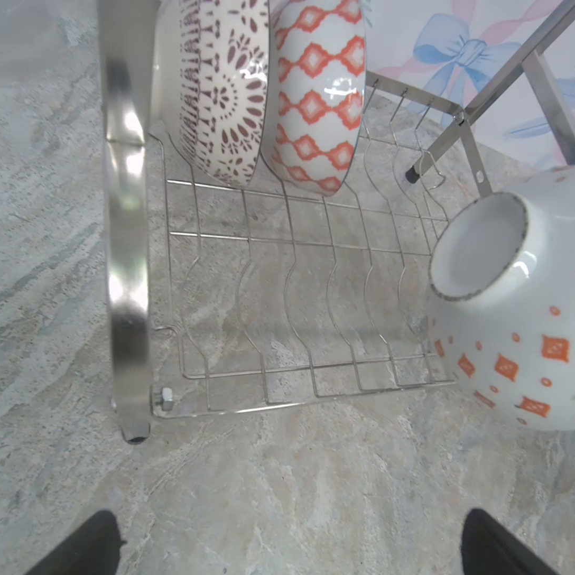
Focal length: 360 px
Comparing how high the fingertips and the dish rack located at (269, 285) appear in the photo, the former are lower.
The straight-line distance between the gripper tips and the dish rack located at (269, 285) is 22 centimeters.
